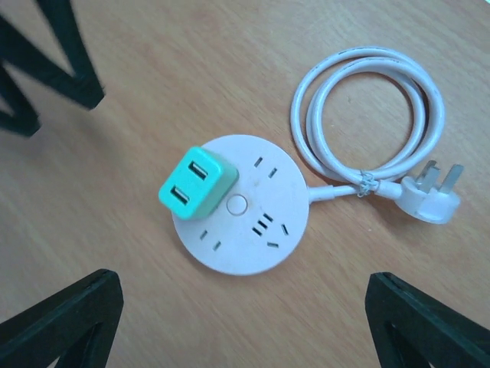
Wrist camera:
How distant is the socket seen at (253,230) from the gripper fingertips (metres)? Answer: 0.116 m
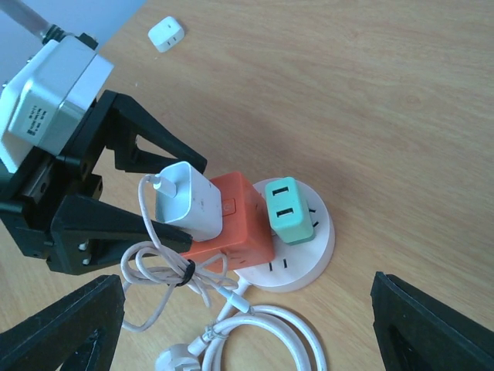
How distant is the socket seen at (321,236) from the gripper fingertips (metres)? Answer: 0.165 m
